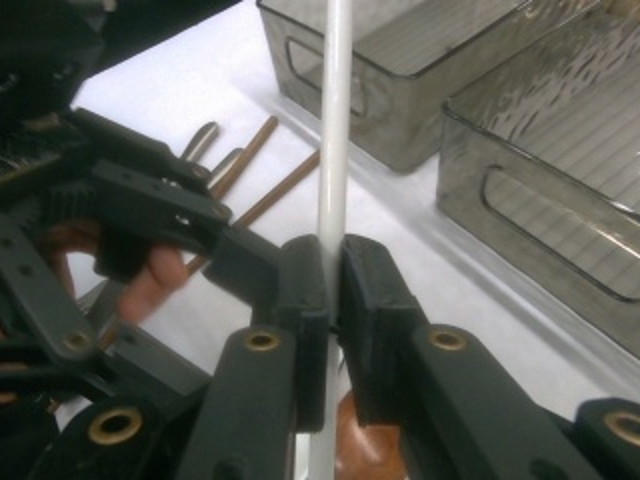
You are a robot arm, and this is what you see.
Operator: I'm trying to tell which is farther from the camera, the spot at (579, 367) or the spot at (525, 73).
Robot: the spot at (525, 73)
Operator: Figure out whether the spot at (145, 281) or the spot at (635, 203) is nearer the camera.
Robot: the spot at (145, 281)
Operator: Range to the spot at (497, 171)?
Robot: 21.5 centimeters
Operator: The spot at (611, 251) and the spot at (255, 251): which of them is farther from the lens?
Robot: the spot at (611, 251)
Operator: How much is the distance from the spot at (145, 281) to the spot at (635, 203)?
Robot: 26.9 centimeters
